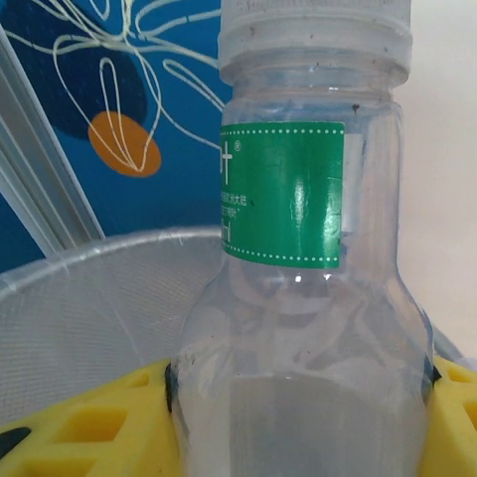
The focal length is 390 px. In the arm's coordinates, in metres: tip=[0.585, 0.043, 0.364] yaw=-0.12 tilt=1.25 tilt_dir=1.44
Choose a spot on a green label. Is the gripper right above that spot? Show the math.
Green label: pixel (281, 168)
Going straight down, the gripper lands at: (298, 383)
Error right in the image ≈ -0.004 m
Error up in the image ≈ 0.017 m
Image right, in the arm's axes = (cos(yaw), sin(yaw)) = (cos(-0.12), sin(-0.12)) = (0.993, -0.120)
Image up, in the arm's axes = (-sin(yaw), cos(yaw)) = (0.120, 0.993)
Move = error right × image right + error up × image up = -0.004 × (0.993, -0.120) + 0.017 × (0.120, 0.993) = (-0.002, 0.017) m
Target = tip + move = (0.585, 0.043) + (-0.002, 0.017) = (0.583, 0.060) m
Length of the move = √((-0.002)² + 0.017²) = 0.017 m
Lined up (within 0.02 m)? 0.017 < 0.02, so yes
